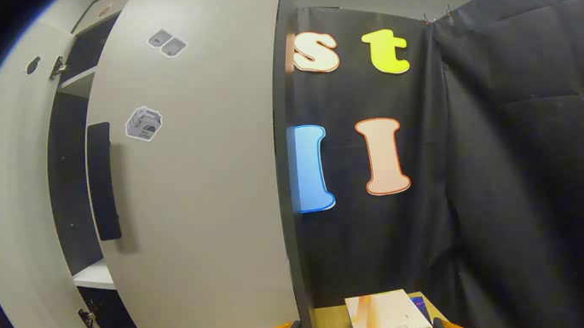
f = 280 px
how far is point (398, 284) from point (195, 218) in real life
Looks like 84.2 cm.
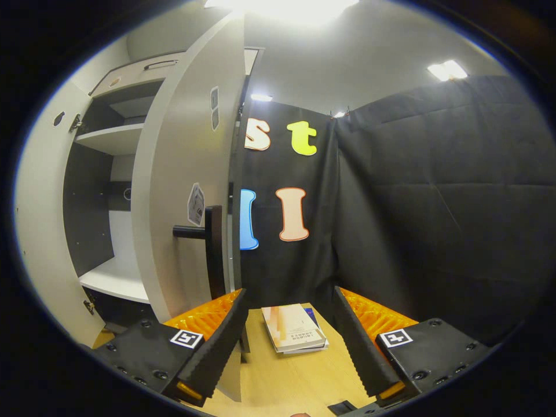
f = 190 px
how far is point (355, 330) from point (286, 225) in real life
Looks like 85.7 cm.
